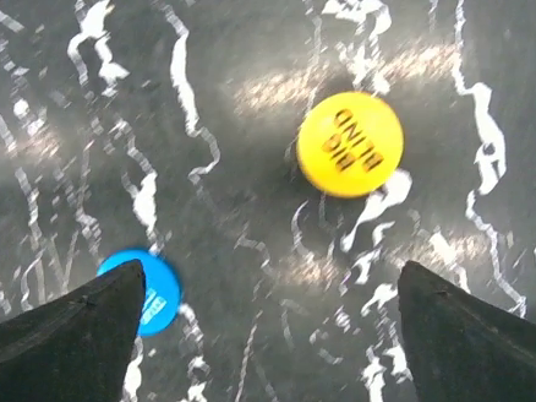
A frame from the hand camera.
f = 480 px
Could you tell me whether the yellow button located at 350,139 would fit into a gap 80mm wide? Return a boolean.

true

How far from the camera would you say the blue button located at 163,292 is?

266mm

